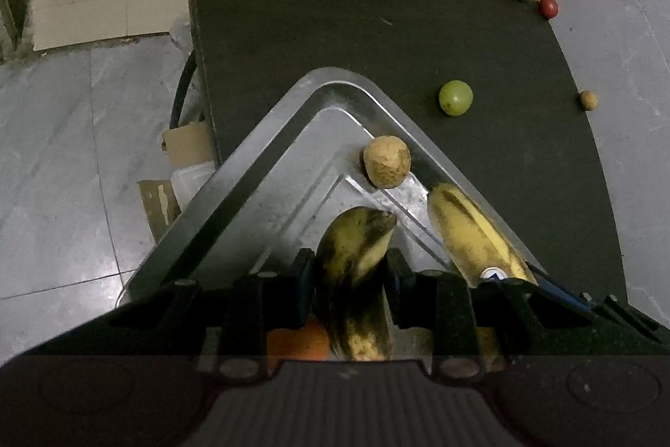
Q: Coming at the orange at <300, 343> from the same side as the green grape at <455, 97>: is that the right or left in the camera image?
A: Right.
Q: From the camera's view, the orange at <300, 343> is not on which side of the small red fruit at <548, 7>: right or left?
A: Right.
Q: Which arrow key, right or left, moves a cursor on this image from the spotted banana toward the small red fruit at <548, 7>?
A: Right.
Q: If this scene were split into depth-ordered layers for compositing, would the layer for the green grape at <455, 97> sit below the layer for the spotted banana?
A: Yes.
